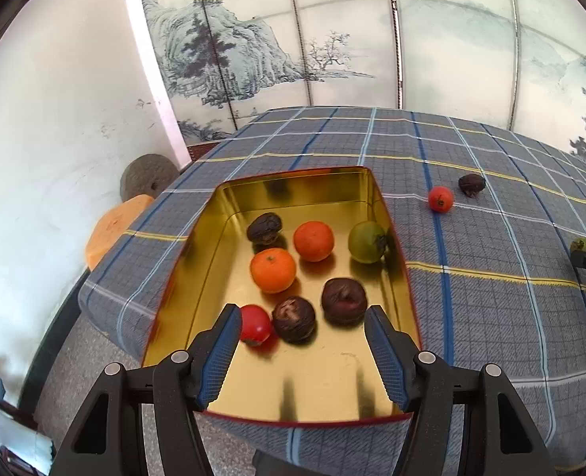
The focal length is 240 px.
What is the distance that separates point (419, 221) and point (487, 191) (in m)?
0.150

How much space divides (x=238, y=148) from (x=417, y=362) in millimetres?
506

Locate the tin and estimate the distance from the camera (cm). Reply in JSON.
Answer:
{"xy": [396, 253], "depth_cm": 16.8}

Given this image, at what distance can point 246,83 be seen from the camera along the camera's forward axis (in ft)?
3.743

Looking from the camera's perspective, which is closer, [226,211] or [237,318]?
[237,318]

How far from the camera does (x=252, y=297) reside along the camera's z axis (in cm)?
21.5

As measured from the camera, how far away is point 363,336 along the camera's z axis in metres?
0.169

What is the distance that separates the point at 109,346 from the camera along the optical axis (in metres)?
0.865

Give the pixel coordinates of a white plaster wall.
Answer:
(62,134)

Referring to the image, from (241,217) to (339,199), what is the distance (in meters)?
0.122

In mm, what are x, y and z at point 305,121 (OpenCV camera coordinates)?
(28, -286, 553)

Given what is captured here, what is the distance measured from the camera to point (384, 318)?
0.095 metres

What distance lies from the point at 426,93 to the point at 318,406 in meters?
1.022

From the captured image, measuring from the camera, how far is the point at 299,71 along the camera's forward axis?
1014 mm

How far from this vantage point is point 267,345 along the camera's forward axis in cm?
17.8

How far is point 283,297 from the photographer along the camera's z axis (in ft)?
0.686

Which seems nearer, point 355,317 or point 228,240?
point 355,317

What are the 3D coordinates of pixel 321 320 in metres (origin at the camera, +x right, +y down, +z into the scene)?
(0.023, 0.066, 0.187)

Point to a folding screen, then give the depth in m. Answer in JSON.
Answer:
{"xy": [341, 43], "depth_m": 0.780}

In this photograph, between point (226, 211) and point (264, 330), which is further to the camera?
point (226, 211)

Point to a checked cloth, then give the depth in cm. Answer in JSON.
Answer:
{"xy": [499, 313], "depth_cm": 14.9}
